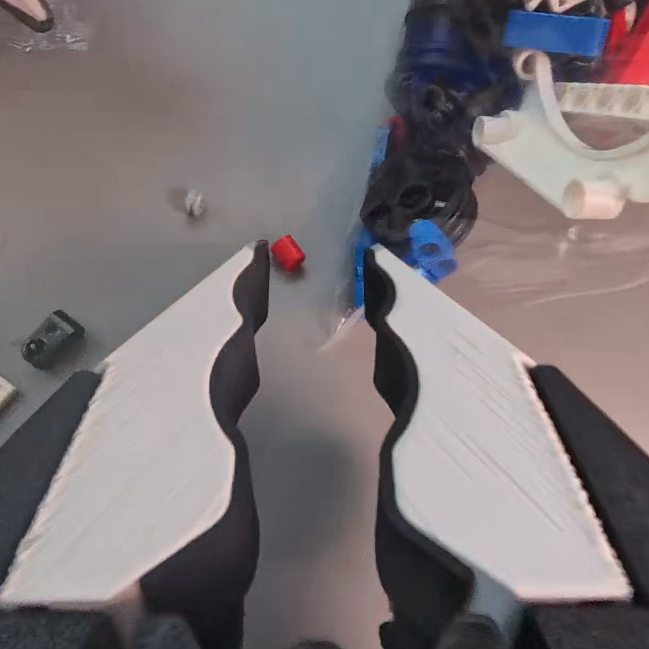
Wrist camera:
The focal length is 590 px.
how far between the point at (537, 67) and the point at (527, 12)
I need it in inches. 0.5 in
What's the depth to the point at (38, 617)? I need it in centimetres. 6.2 cm
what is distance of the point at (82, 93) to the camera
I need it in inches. 7.1 in
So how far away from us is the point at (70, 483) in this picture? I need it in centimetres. 7.6 cm
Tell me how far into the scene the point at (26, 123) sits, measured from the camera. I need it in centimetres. 17.5 cm
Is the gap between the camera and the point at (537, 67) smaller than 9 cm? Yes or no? no
